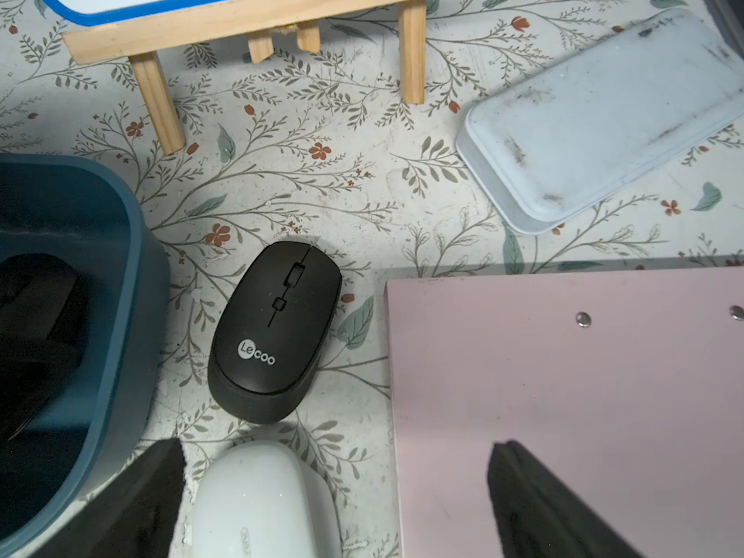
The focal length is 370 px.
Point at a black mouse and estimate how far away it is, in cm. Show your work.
Pixel: (275, 321)
Endpoints: (222, 315), (320, 346)
Size in pixels = √((320 − 222)² + (346 − 315)²) = 103 px
True size ≈ 5.6 cm
Depth = focal length × true size ÷ size in pixels = 370 × 5.6 ÷ 103 = 20.1 cm
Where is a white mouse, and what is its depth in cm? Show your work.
Pixel: (264, 510)
Endpoints: (193, 512), (335, 512)
Size in pixels = 335 − 193 = 142 px
True size ≈ 6.9 cm
Depth = focal length × true size ÷ size in pixels = 370 × 6.9 ÷ 142 = 18.0 cm
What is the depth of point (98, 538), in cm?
6.8
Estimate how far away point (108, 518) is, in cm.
7.1
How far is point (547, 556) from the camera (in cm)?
6.6
